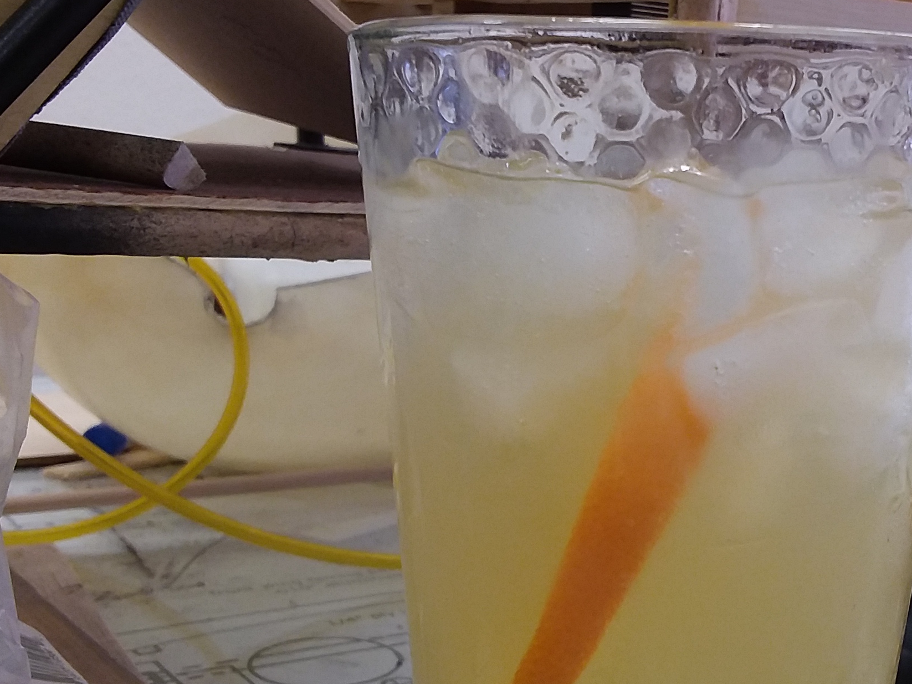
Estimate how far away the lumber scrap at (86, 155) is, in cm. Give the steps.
Endpoints: (8, 144), (205, 172)
Physical size ≈ 4.6 cm
Size in the image = √((205 - 8)² + (172 - 144)²) = 199 px
Focal length ≈ 1410 px
Distance from the camera = focal length · physical size / size in the image = 1410 · 4.6 / 199 = 32.6 cm
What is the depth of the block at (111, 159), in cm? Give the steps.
Endpoints: (7, 145), (205, 173)
Physical size ≈ 4.7 cm
Size in the image = √((205 - 7)² + (173 - 145)²) = 200 px
Distance from the camera = focal length · physical size / size in the image = 1410 · 4.7 / 200 = 33.1 cm
